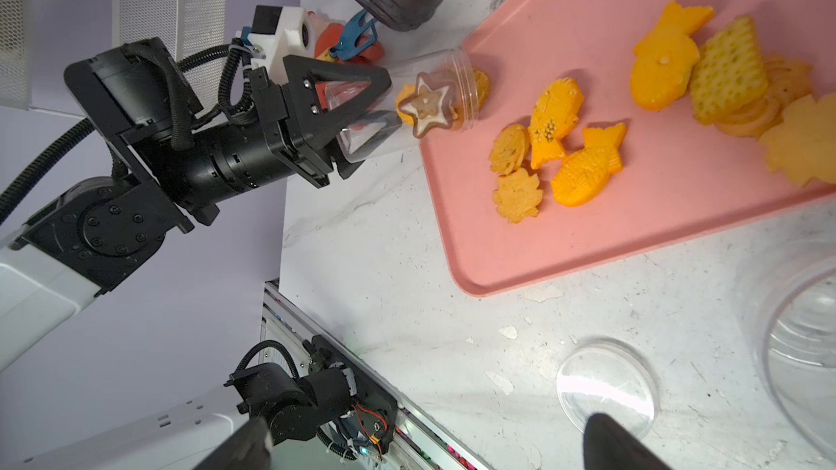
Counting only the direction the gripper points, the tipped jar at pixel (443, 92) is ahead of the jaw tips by 23.0 centimeters.
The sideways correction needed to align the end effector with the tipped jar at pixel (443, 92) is 1.3 centimeters to the right.
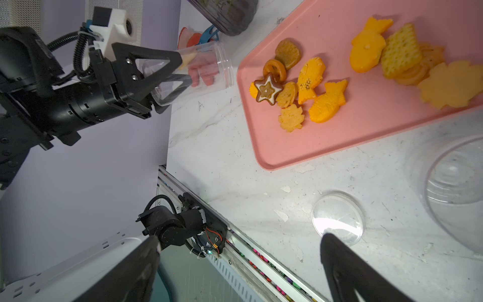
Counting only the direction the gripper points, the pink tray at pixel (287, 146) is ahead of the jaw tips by 20.3 centimeters.
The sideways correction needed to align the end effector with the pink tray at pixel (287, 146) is 8.3 centimeters to the right.
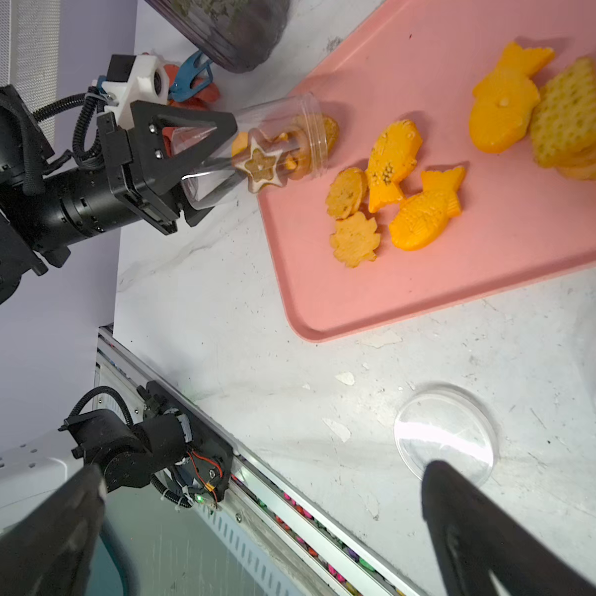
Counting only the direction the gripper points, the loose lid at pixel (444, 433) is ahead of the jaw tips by 11.7 centimeters.
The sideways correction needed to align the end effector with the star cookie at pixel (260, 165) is 0.2 centimeters to the left.
